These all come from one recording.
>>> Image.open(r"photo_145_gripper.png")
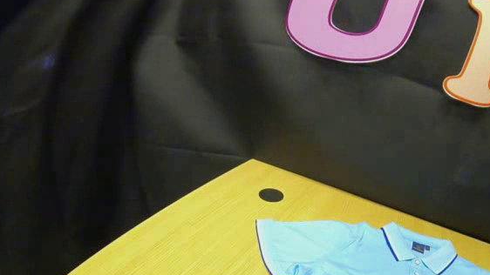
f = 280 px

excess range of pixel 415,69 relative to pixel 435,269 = 13.5 centimetres.
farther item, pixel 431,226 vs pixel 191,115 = Pixel 191,115.
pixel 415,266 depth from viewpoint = 32.8 centimetres.
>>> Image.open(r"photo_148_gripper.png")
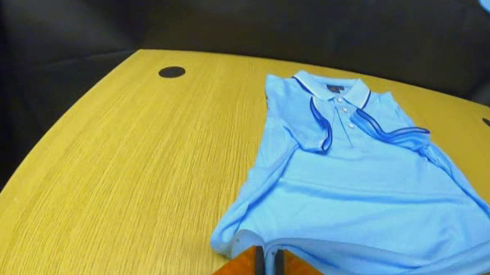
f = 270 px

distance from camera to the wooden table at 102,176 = 26.1 centimetres.
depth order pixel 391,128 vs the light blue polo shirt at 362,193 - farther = Pixel 391,128.
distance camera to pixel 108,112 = 36.3 centimetres.
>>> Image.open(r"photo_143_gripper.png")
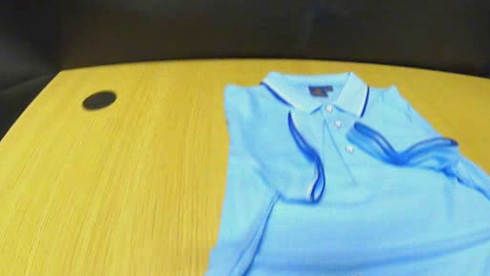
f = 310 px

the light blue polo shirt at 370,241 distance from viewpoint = 21.9 centimetres.
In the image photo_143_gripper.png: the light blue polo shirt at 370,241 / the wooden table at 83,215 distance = 24.9 centimetres.
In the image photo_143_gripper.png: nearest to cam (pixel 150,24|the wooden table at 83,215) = The wooden table at 83,215.
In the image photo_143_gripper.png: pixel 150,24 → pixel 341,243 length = 45.1 centimetres.
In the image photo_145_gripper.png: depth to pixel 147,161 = 86.2 centimetres.
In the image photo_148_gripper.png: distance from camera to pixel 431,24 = 44.7 centimetres.
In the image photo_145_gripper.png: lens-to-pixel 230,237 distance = 41.9 centimetres.
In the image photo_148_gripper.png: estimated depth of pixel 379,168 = 30.0 centimetres.
